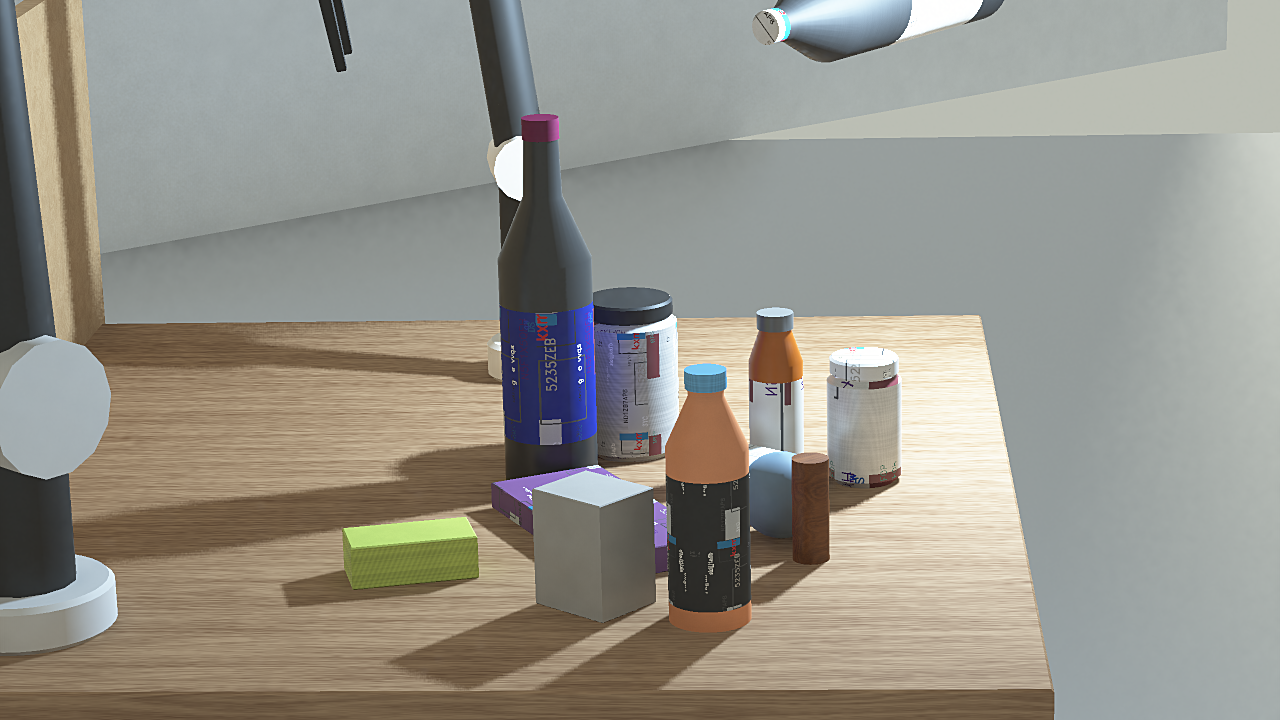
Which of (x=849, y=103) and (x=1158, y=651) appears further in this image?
(x=849, y=103)

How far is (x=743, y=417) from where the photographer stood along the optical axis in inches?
107.16

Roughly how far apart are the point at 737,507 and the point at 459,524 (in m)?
0.259

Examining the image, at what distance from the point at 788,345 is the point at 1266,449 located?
2.253 metres

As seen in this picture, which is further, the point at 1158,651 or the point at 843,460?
the point at 1158,651

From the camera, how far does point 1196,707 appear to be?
12.033 ft

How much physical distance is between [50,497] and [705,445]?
465 mm

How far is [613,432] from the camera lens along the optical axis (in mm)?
2594

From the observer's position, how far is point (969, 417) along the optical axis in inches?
106.49

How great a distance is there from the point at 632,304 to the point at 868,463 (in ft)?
0.788

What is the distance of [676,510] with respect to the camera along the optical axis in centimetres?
219.8

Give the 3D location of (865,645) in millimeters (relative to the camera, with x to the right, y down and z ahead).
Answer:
(157, 199, 2179)

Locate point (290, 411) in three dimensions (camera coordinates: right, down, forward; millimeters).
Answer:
(-310, 46, 2775)

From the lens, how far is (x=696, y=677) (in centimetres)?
212.8

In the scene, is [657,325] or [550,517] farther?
[657,325]

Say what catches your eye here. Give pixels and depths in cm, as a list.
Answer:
- jar [864,417]: 249.8 cm

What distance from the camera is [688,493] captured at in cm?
218.7

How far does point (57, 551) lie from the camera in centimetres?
222.1
